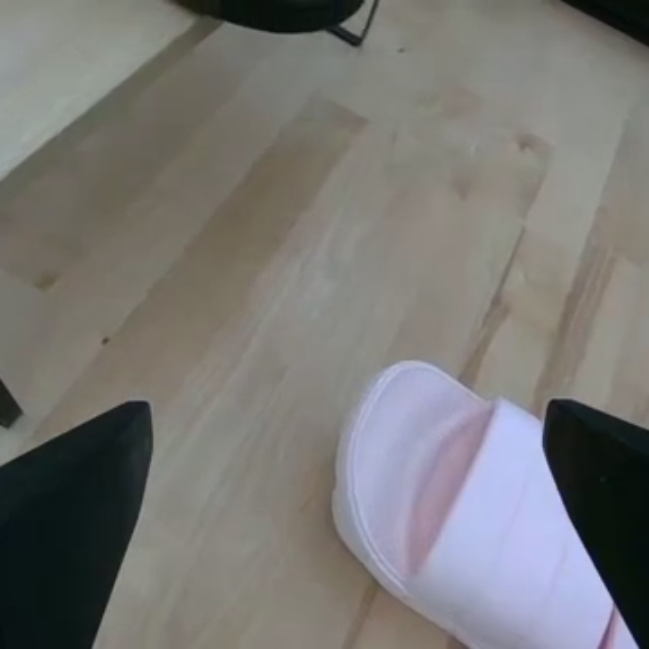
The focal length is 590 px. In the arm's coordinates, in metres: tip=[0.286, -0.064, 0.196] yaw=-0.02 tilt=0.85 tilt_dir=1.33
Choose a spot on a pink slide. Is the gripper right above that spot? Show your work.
Pink slide: pixel (451, 520)
Going straight down, the gripper lands at: (224, 553)
Offset right in the picture ≈ 0.082 m
Offset up in the picture ≈ 0.007 m
Picture right, in the arm's axes = (cos(yaw), sin(yaw)) = (cos(-0.02), sin(-0.02)) = (1.000, -0.020)
Picture up, in the arm's axes = (-sin(yaw), cos(yaw)) = (0.020, 1.000)
Move = offset right · picture right + offset up · picture up = 0.082 · (1.000, -0.020) + 0.007 · (0.020, 1.000) = (0.082, 0.005) m
Goal = tip + move = (0.286, -0.064) + (0.082, 0.005) = (0.368, -0.059) m
Distance to move = √(0.082² + 0.005²) = 0.082 m
Lined up (within 0.02 m)? 0.082 ≥ 0.02, so no
